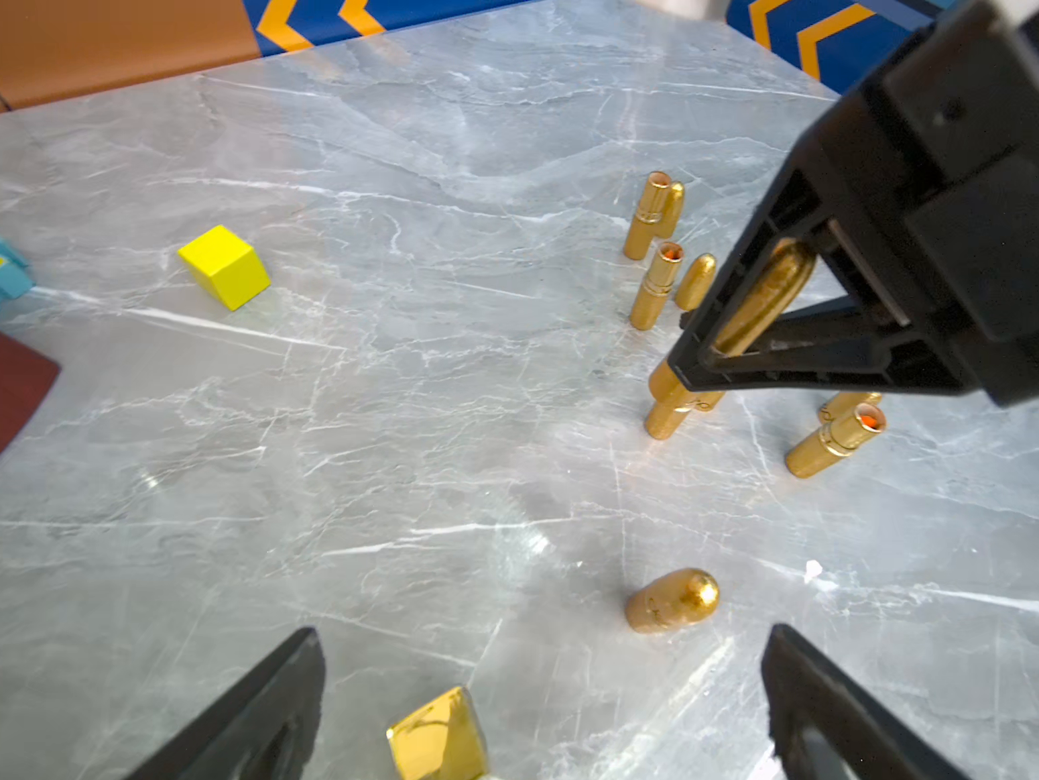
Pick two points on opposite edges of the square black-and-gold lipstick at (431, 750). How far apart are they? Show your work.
Actual size ≈ 2.6 cm
Endpoints: (395, 762), (482, 734)
Size in pixels = √((482 − 395)² + (762 − 734)²) = 91 px
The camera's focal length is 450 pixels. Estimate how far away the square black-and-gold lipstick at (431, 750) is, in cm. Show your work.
Distance from the camera = focal length × actual size ÷ size in pixels = 450 × 2.6 ÷ 91 = 12.9 cm
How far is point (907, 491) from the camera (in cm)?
27.4
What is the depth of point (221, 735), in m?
0.065
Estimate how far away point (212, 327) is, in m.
0.271
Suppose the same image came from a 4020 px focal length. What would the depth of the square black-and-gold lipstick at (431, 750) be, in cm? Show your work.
Distance from the camera = focal length × actual size ÷ size in pixels = 4020 × 2.6 ÷ 91 = 114.9 cm
